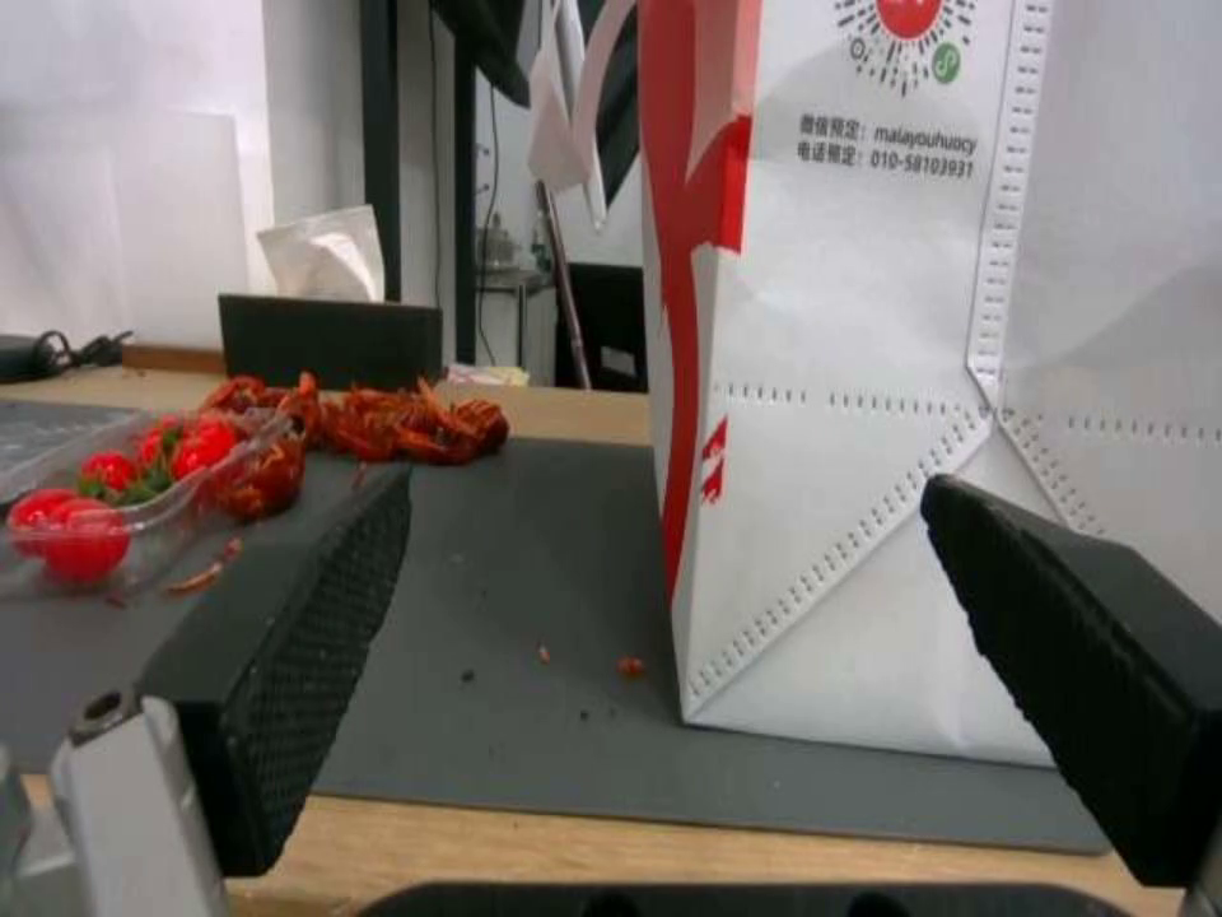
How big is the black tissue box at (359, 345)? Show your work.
Real span ≈ 24.0 cm
Endpoints: (223, 338), (440, 350)
Span in the image = √((440 − 223)² + (350 − 338)²) = 217 px
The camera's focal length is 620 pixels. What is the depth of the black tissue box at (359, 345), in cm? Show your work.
Depth = focal length × real span / span in the image = 620 × 24.0 / 217 = 68.6 cm
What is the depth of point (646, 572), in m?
0.35
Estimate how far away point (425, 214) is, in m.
1.18
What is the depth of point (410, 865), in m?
0.18
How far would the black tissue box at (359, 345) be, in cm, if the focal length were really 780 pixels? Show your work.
Depth = focal length × real span / span in the image = 780 × 24.0 / 217 = 86.3 cm
